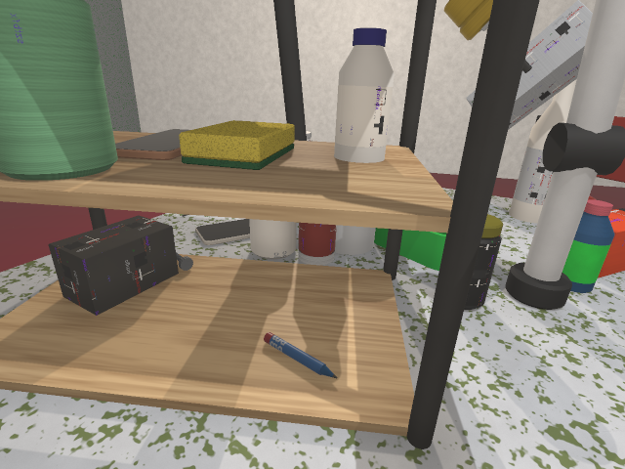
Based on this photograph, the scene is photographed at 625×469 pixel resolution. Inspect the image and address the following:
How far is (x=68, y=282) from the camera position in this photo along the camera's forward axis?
1.342 ft

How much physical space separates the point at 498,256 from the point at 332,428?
44.4 cm

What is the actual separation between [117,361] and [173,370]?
0.188 feet

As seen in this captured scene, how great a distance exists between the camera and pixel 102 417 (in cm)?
29.5

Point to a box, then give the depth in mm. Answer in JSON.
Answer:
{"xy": [114, 262], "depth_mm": 405}

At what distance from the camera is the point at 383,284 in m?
0.484

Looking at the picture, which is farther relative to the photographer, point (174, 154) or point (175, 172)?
point (174, 154)

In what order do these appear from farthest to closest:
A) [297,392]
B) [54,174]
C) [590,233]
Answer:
1. [590,233]
2. [297,392]
3. [54,174]

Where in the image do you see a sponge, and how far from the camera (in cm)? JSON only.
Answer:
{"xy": [236, 144], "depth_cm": 30.0}

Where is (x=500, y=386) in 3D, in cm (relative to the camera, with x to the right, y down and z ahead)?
(17.9, 14.5, 34.1)

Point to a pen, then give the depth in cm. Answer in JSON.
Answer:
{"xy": [298, 355], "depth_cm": 34.2}

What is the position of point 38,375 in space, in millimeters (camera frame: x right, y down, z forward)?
(-245, 126, 320)

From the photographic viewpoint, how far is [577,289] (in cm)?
50.1

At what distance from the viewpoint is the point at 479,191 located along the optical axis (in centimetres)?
19.6

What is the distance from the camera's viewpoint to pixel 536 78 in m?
0.583

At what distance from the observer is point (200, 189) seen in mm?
249

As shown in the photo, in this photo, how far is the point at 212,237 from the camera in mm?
609

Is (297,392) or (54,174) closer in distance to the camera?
(54,174)

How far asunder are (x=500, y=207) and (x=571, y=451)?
653mm

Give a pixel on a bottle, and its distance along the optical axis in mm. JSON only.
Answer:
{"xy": [364, 99], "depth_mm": 325}

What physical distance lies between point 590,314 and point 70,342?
0.605 m
